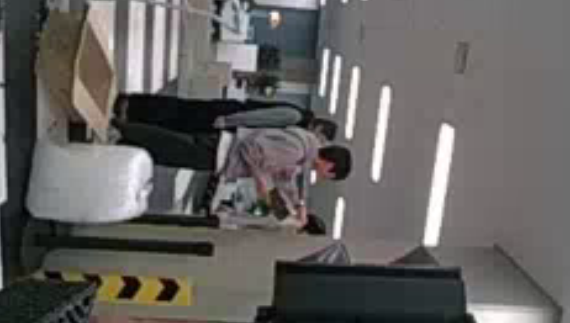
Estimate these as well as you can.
* **point 460,250 camera range (meters):** 3.41
* **point 77,38 to point 531,102 dist (meters):** 2.59
* **point 77,38 distance from viewpoint (meters):** 2.53
* **point 53,203 / point 186,161 distance (meters):** 1.13
* **measured depth of point 186,161 (meters):** 3.54
